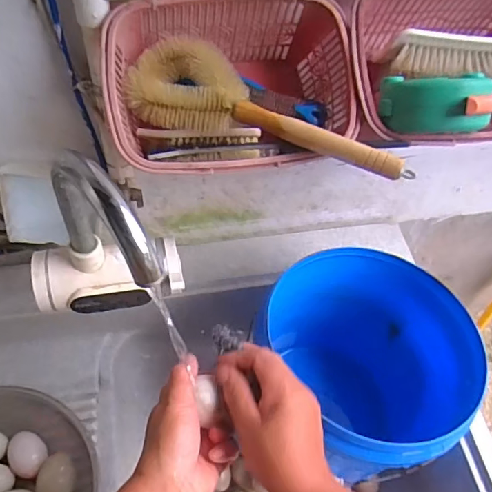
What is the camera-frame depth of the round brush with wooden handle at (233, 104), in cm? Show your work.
Edge pixels: (124, 101), (404, 162)
Actual size across the line of sight ~ 23.8 cm
Apparent size = sqrt((404 - 124)**2 + (162 - 101)**2) = 287 px
Focal length ~ 480 px
Depth = focal length * actual size / apparent size = 480 * 23.8 / 287 = 39.8 cm
